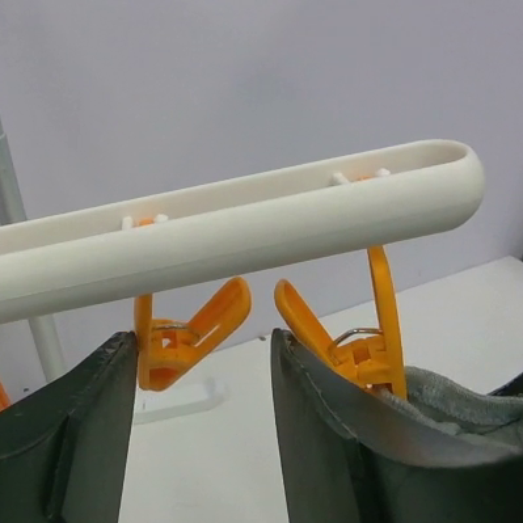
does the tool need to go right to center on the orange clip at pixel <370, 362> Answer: yep
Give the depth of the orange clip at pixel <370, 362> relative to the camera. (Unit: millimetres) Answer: about 136 millimetres
